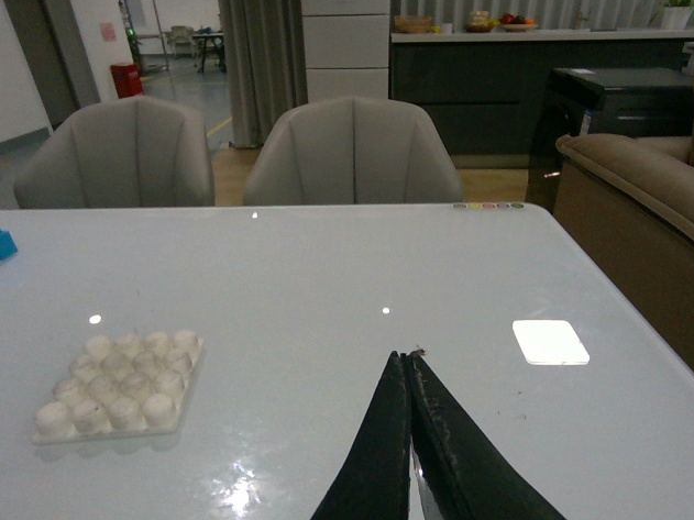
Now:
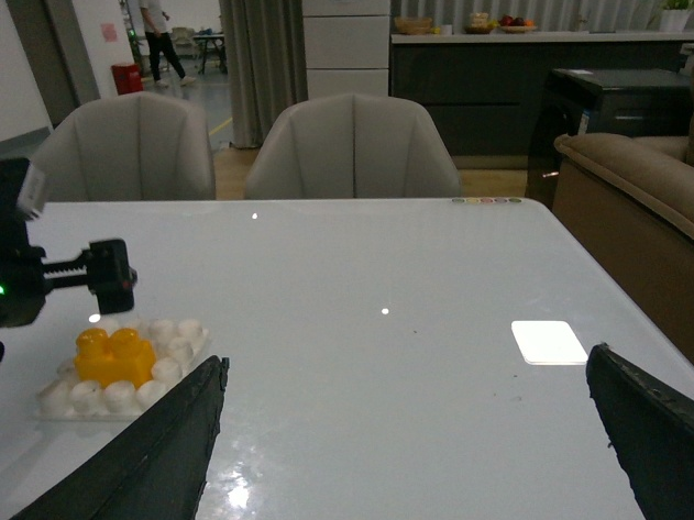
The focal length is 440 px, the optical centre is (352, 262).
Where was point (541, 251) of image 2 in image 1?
[544, 259]
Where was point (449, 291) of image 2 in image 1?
[451, 302]
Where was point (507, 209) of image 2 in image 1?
[509, 214]
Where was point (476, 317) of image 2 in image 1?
[479, 329]
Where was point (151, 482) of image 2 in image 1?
on the gripper
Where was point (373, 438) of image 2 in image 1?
hidden
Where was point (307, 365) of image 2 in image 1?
[307, 381]
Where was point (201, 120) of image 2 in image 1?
[200, 124]
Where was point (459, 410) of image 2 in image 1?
hidden
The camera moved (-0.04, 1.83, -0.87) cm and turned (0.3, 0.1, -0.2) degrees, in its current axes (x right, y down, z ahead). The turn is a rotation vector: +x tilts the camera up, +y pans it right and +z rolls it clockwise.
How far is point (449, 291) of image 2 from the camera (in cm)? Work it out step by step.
Match in image 1: (451, 302)
Lens distortion: small
Without the rotation = (451, 302) rotated by (-0.3, -0.1, 0.2) degrees = (450, 305)
Disparity in y = 305 - 291 = 14 px
Pixels from centre = 305 - 262 = 43 px
Depth = (focal length * move down - pixels from centre * move ahead) / disparity = (440 * 1.83 - 43 * (-0.87)) / 14 = (805.2 - (-37.41)) / 14 = 842.61 / 14 = 60.2 cm
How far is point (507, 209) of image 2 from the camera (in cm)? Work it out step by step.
Match in image 1: (509, 214)
Lens distortion: small
Without the rotation = (509, 214) rotated by (-0.3, -0.1, 0.2) degrees = (508, 217)
Disparity in y = 217 - 209 = 8 px, too small to triangulate
Estimated depth ~ 84.6 cm
